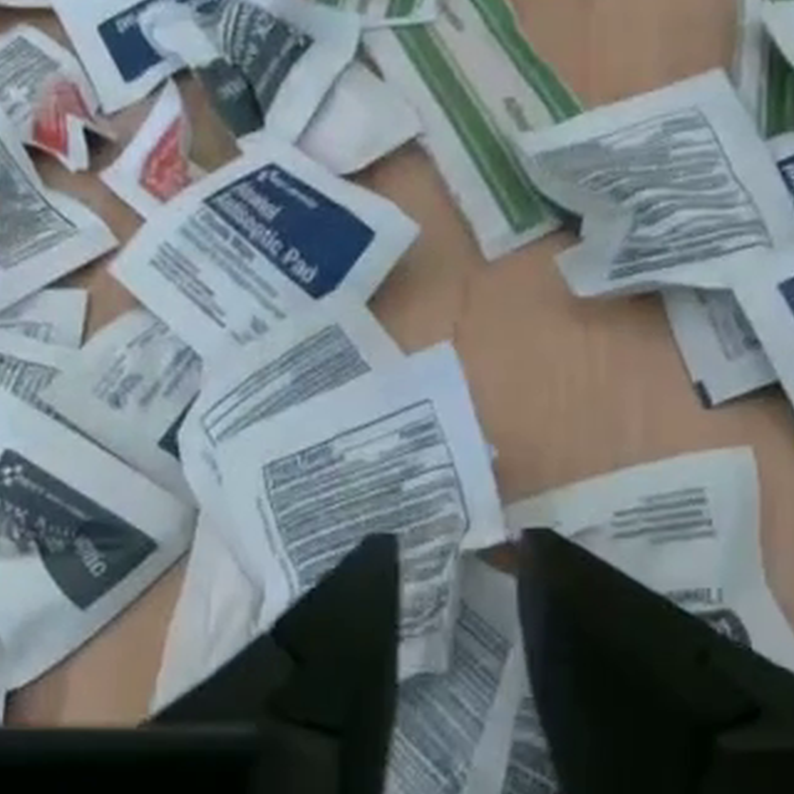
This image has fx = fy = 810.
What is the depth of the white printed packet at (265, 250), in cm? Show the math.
True size ≈ 4.7 cm
Opposite edges: (181, 335), (337, 179)
Apparent size = √((337 − 181)² + (335 − 179)²) = 221 px
Distance = focal length × true size ÷ apparent size = 810 × 4.7 ÷ 221 = 17.2 cm
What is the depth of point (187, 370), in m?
0.172
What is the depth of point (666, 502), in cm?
13.6
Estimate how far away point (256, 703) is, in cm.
6.1
